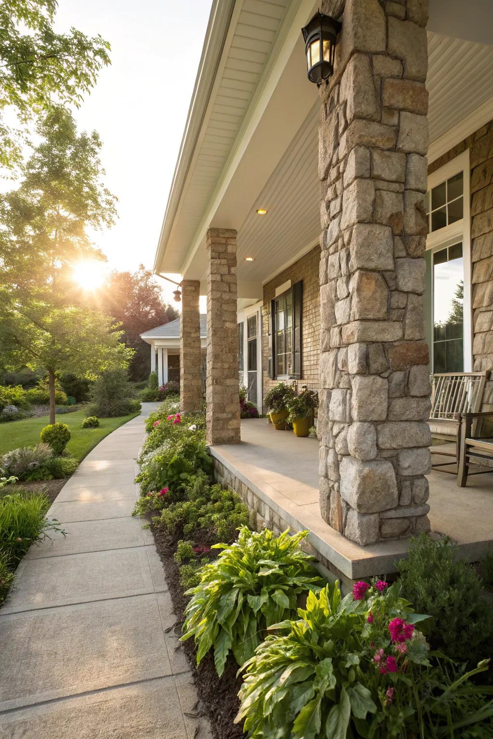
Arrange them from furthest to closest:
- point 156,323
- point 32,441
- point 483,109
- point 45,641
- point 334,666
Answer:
1. point 156,323
2. point 32,441
3. point 483,109
4. point 45,641
5. point 334,666

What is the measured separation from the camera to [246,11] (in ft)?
8.21

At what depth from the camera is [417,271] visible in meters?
2.00

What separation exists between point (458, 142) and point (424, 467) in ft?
10.7

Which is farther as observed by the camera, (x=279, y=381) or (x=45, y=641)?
(x=279, y=381)

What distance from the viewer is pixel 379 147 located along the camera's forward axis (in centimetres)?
195

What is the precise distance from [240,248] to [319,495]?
18.4 feet

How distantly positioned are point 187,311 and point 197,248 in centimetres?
192

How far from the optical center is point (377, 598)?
1.53 metres

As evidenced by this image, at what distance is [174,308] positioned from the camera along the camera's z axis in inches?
1309

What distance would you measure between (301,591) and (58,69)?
6096 mm

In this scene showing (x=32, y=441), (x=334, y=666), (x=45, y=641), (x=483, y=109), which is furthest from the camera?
(x=32, y=441)

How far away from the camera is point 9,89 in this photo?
4980 millimetres

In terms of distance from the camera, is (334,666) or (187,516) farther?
(187,516)

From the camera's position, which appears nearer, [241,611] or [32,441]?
[241,611]

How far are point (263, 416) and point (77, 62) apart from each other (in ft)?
23.0

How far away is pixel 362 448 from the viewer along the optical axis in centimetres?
193

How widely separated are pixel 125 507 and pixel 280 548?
9.19 feet

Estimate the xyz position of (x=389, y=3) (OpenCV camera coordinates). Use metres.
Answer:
(0.67, -1.70, 1.95)

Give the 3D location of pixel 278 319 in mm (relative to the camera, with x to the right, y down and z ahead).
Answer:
(657, -1038, 8758)

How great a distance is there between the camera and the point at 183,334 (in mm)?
8023

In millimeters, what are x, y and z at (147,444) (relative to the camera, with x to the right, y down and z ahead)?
(-1550, 1167, 6551)

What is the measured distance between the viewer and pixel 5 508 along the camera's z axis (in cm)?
359
